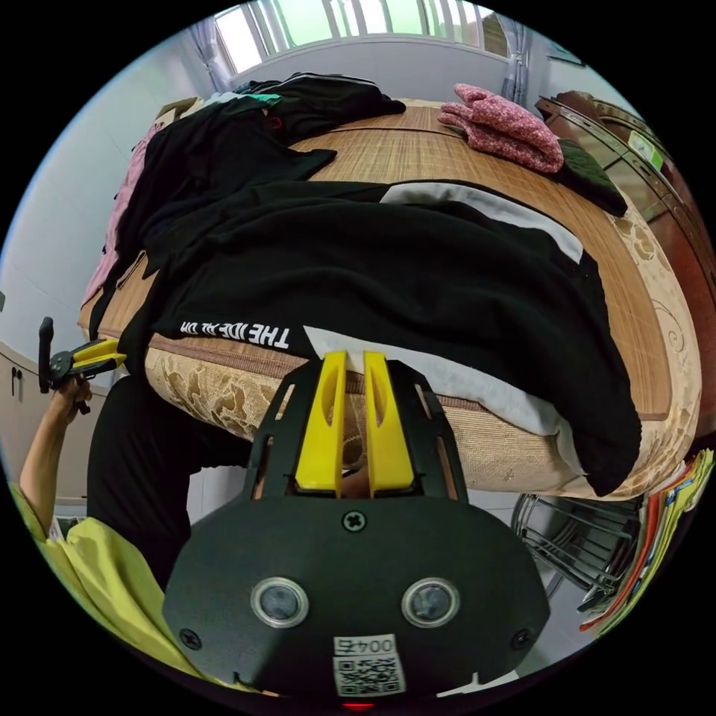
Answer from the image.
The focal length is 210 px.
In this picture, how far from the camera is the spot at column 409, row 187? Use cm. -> That's 24.0 cm.
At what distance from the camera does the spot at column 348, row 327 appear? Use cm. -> It's 21.1 cm away.
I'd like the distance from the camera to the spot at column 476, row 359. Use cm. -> The depth is 18.3 cm.
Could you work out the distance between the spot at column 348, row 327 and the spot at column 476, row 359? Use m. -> Estimated: 0.132 m.
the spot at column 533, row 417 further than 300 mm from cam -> no
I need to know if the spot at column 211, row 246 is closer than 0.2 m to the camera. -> no
